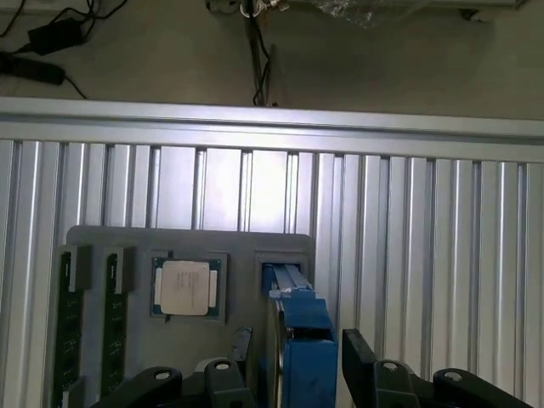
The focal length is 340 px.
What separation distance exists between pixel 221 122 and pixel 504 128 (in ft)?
0.812

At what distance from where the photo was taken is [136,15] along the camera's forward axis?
1143mm

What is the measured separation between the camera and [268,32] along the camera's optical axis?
1.151 m

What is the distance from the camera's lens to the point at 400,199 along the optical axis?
0.944 ft

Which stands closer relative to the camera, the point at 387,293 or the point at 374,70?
the point at 387,293

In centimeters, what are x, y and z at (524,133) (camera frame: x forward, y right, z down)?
(28.9, 22.1, -6.5)

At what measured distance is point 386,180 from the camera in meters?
0.290

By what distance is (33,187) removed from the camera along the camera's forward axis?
286 mm

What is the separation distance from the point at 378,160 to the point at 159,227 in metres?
0.197

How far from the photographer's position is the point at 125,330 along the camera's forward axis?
0.271 metres

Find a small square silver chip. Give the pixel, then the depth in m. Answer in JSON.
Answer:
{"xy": [187, 288], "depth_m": 0.259}

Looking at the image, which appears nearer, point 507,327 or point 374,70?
point 507,327

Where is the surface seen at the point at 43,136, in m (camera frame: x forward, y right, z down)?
(0.285, -0.196, -0.062)

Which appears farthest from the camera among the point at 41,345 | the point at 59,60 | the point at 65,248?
the point at 59,60

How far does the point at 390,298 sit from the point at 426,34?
1.198m

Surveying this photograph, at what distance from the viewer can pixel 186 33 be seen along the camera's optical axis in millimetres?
1143

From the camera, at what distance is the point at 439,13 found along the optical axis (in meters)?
1.167

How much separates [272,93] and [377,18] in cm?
40.4
